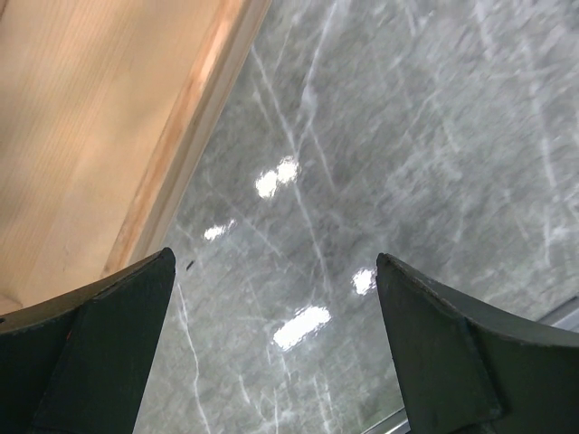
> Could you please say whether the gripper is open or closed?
The gripper is open, with a wide gap between its two fingers.
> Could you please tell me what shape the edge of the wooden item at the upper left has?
Long and straight
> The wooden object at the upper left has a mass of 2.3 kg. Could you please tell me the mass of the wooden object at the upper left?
The wooden object has a mass of 2.3 kg.
> Are the camera and the bare worktop @ (x=407, y=136) separated by more than 65 centimetres? Format: JSON
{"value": false}
> Quick sanity check: the spot at (x=441, y=140) more than 60 centimetres out from the camera? Format: JSON
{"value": false}
> What distance separates the spot at (x=497, y=398) from the camera, in centimetres? Format: JSON
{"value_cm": 6.5}
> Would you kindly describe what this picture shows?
A dark two-fingered gripper is held above a shiny grey marbled surface, with part of a light wooden object at the upper left.
